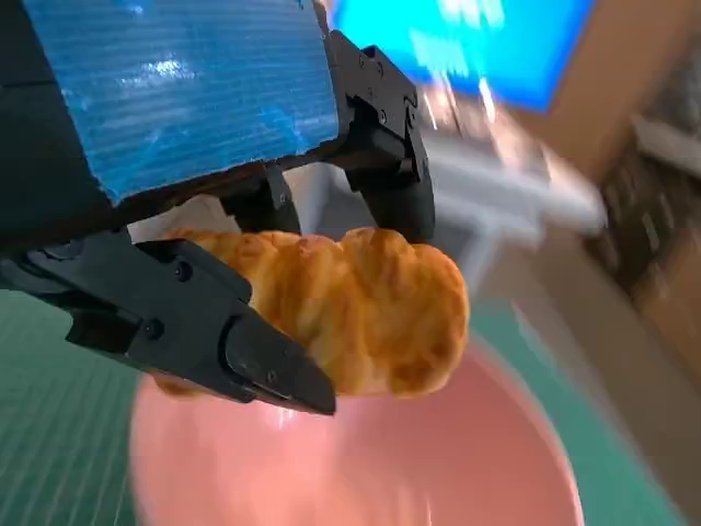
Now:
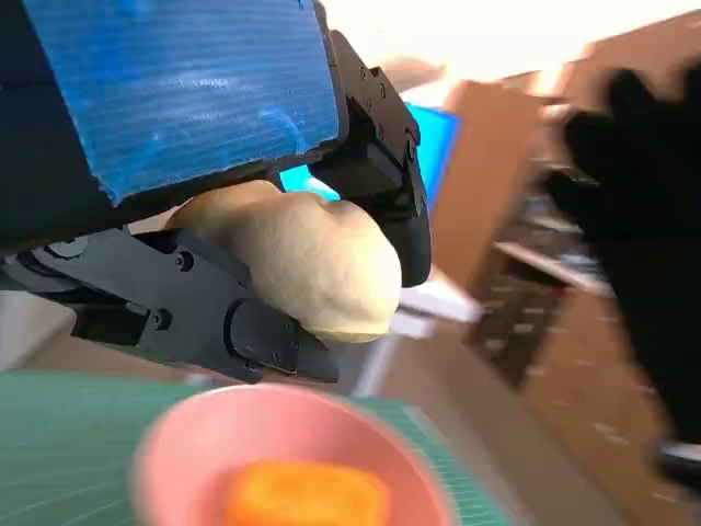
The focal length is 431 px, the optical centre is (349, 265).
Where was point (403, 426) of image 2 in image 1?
[515, 345]
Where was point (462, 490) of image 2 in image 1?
[586, 429]
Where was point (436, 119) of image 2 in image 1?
out of view
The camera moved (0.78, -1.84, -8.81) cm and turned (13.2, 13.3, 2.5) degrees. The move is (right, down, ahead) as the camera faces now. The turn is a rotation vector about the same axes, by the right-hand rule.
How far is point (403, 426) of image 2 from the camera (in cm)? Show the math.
In image 1: (515, 345)
Lens distortion: small
Corrected for the turn = (515, 345) rotated by (-13.2, -13.3, -2.5) degrees = (420, 441)
Parallax in x = 420 - 403 = 17 px
Pixels from centre = 420 - 349 = 71 px
Depth = (focal length * move right - pixels from centre * move ahead) / parallax = (431 * 0.78 - 71 * (-8.81)) / 17 = (336.18 - (-625.51)) / 17 = 961.69 / 17 = 56.6 cm
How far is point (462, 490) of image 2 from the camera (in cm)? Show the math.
In image 1: (586, 429)
Lens distortion: small
Corrected for the turn = (586, 429) rotated by (-13.2, -13.3, -2.5) degrees = (496, 523)
Parallax in x = 496 - 462 = 34 px
Pixels from centre = 496 - 349 = 147 px
Depth = (focal length * move right - pixels from centre * move ahead) / parallax = (431 * 0.78 - 147 * (-8.81)) / 34 = (336.18 - (-1295.07)) / 34 = 1631.25 / 34 = 48.0 cm
